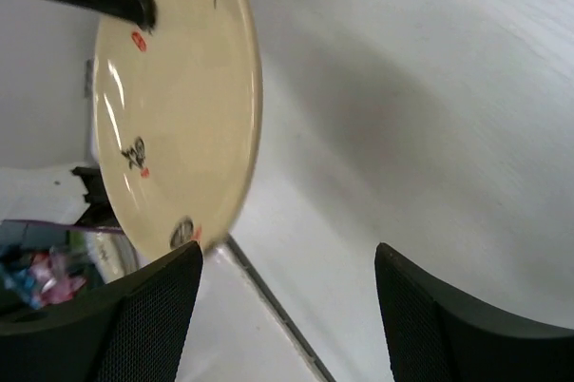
Give the along-axis distance from the fingertip plane to the plate located at <178, 86>. [centimetres] Answer in JSON. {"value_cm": 8.2}
Relative to my fingertips, how far to the side is the plate located at <178, 86> in centimetres? Answer in JSON. Positive means left. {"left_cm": 5.7}
